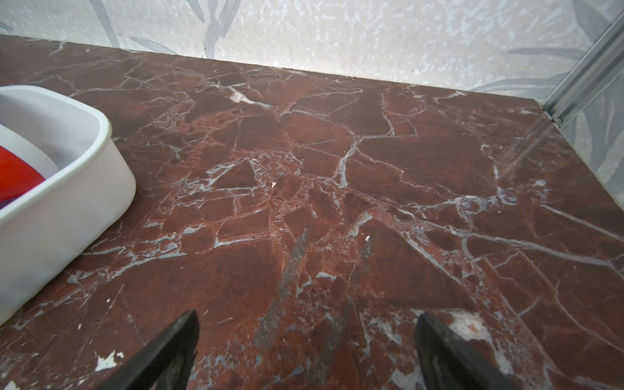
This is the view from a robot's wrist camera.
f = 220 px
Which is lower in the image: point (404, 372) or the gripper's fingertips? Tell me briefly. Point (404, 372) is lower in the image.
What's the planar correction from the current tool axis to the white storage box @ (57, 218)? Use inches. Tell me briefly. About 6.3 inches left and 0.5 inches up.
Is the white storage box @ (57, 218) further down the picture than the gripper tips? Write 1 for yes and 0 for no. 0.
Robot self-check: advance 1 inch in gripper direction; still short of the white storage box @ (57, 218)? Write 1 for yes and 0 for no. 1
